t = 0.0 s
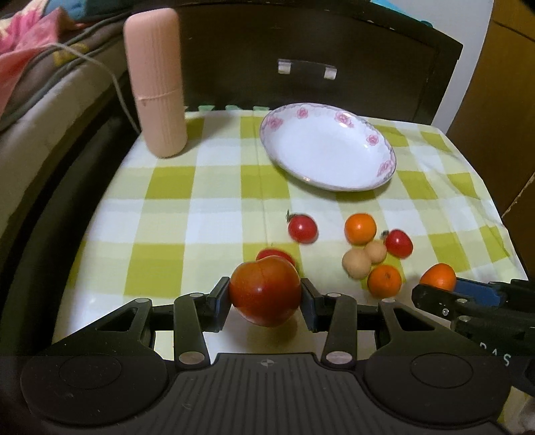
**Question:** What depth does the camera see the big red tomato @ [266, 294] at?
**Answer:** about 124 mm

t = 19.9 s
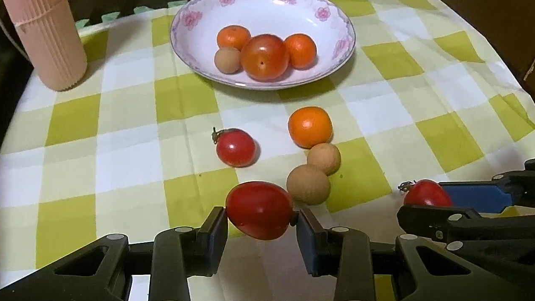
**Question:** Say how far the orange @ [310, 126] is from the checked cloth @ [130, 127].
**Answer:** about 154 mm

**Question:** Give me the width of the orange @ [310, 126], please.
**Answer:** about 34 mm

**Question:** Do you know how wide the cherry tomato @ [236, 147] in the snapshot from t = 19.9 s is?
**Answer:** about 33 mm

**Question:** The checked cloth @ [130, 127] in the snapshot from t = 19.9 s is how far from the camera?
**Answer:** about 258 mm

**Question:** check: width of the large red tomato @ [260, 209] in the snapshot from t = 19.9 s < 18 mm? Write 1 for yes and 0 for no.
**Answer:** 0

